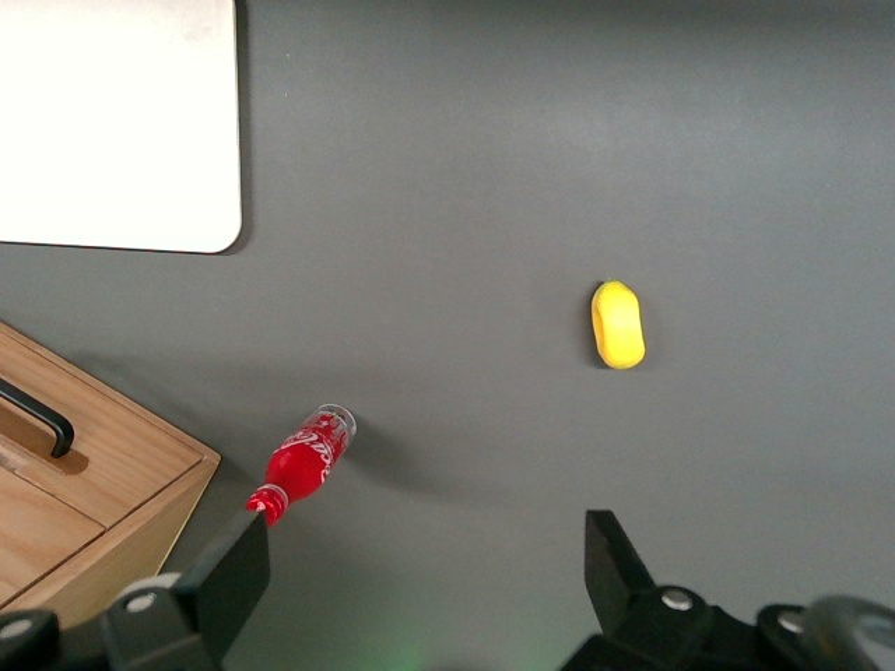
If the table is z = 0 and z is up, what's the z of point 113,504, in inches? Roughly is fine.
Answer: 6 inches.
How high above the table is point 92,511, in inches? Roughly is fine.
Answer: 6 inches.
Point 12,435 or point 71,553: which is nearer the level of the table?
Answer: Point 12,435.
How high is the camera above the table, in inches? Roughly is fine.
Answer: 21 inches.
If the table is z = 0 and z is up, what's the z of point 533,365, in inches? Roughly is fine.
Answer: 0 inches.
